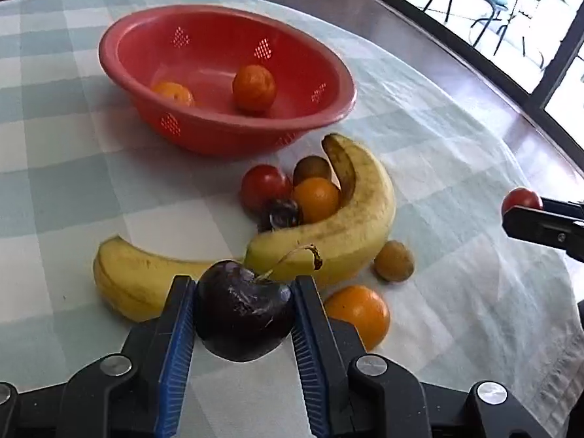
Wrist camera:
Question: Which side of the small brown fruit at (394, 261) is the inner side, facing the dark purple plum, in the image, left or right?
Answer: Left

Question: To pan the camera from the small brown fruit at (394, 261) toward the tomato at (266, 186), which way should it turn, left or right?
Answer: Left

